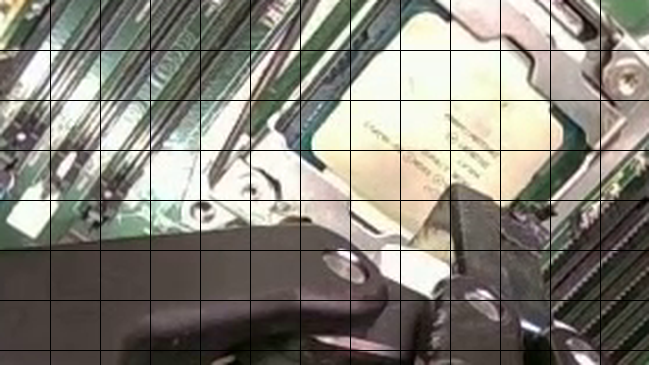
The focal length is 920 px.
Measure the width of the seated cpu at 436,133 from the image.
The breadth of the seated cpu at 436,133 is about 5.1 cm.
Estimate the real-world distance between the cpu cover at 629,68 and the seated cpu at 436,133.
Between the cpu cover at 629,68 and the seated cpu at 436,133, the distance is 4.3 cm.
